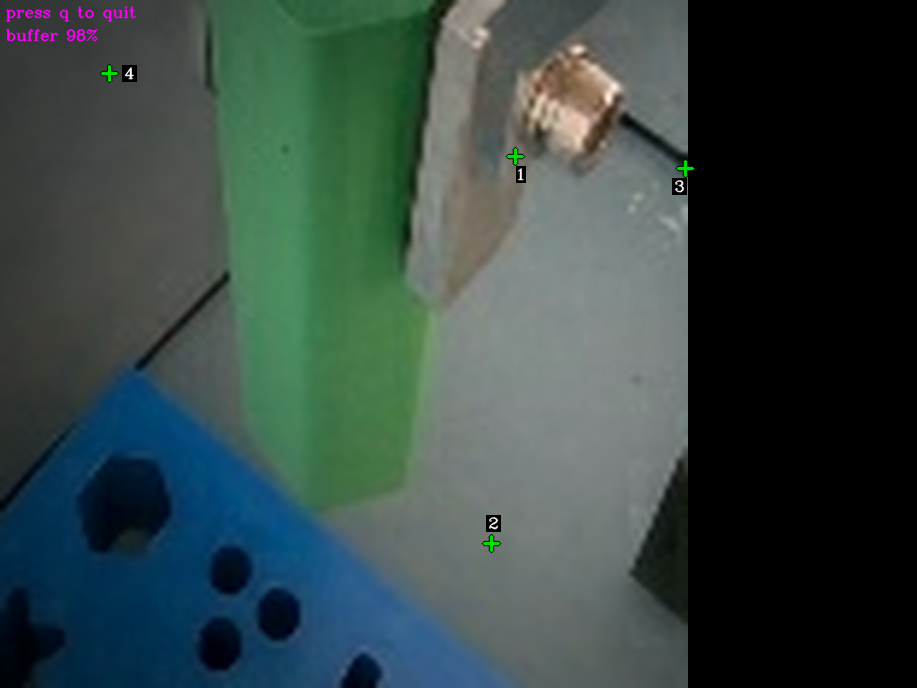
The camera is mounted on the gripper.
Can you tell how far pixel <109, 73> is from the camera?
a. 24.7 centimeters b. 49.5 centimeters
b.
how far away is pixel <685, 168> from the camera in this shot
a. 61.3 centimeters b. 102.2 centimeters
a.
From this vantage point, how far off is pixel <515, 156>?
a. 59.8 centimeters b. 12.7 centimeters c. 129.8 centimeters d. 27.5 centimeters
b.
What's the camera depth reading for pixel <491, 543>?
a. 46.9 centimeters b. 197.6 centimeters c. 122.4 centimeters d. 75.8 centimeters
a.
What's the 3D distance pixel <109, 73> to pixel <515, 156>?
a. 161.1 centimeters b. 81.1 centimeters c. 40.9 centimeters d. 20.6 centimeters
c.
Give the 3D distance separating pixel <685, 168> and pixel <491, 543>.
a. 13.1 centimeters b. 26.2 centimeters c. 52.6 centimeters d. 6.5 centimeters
b.
